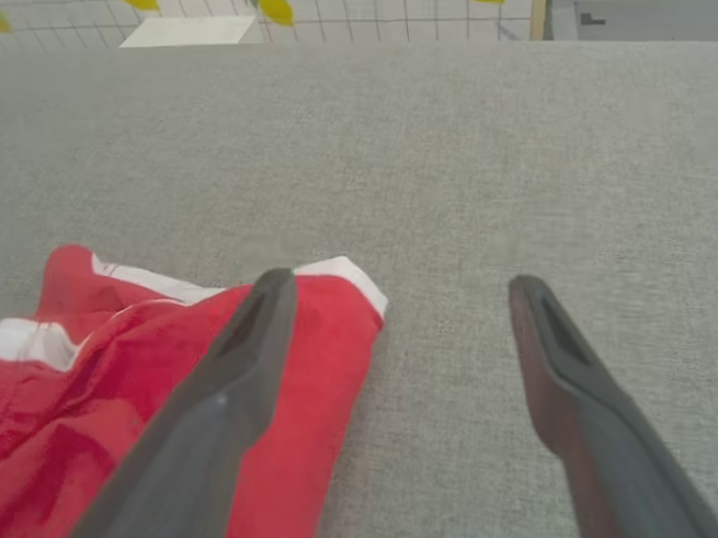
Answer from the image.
camera-nearest of the surface at (611, 1) and the surface at (29, 330) ... The surface at (29, 330)
camera-nearest of the surface at (497, 58) and the surface at (353, 465) ... The surface at (353, 465)
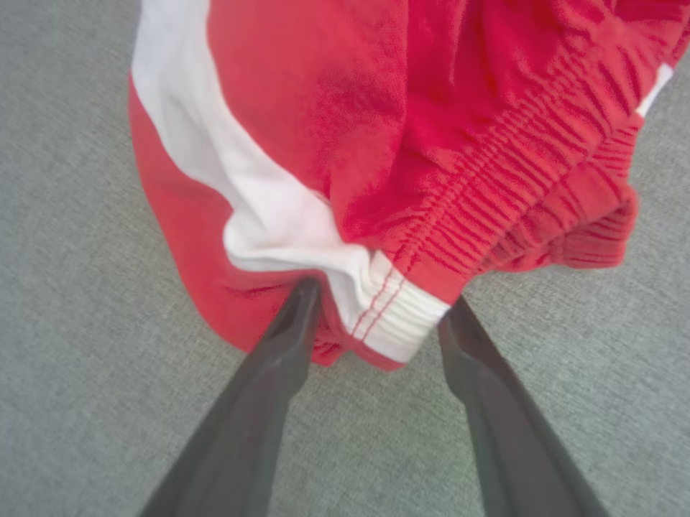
camera-nearest of the surface at (476, 222) and the surface at (197, 346) ... The surface at (476, 222)
camera-nearest of the surface at (70, 413) and the surface at (271, 403) ... The surface at (271, 403)
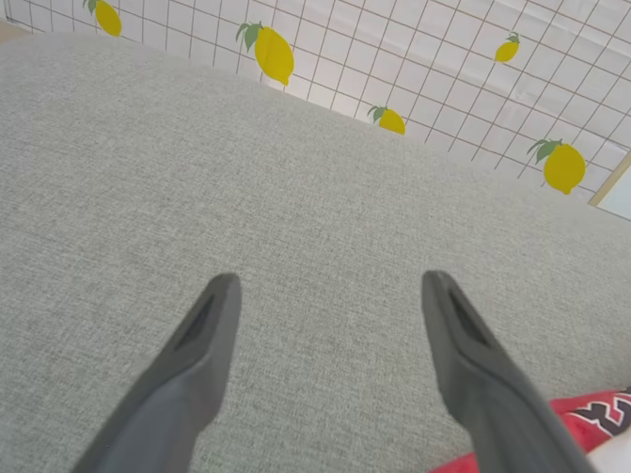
camera-nearest of the surface at (542, 449) and the surface at (600, 276) ... The surface at (542, 449)
camera-nearest of the surface at (560, 254) and the surface at (398, 428) ... The surface at (398, 428)
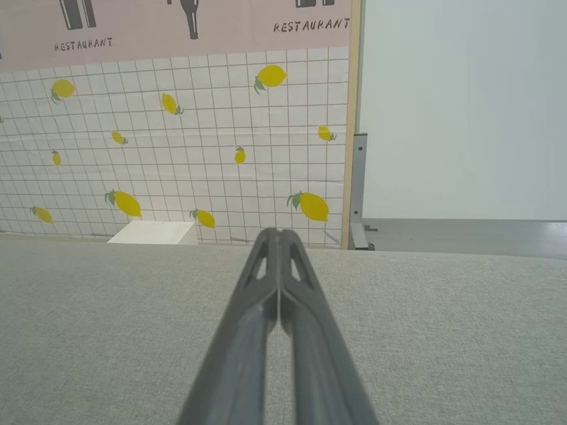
camera-nearest of the surface at (107, 62) and the surface at (563, 162) ... The surface at (107, 62)
